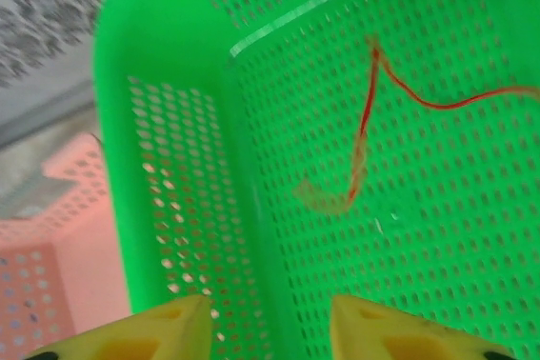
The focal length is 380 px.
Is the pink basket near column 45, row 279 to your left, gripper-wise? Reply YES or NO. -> YES
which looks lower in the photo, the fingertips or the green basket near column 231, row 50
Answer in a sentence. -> In the photo, the fingertips appear lower than the green basket near column 231, row 50.
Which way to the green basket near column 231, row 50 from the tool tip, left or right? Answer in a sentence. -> To center on the green basket near column 231, row 50, the arm must translate left.
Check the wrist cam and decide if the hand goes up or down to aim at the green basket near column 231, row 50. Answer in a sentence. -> In the wrist camera image, pointing straight at the green basket near column 231, row 50 requires the gripper to move up.
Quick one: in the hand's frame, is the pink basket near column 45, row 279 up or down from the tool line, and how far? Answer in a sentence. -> The up/down offset of the pink basket near column 45, row 279 from the tool axis, in the end effector's frame, is 18.9 cm down.
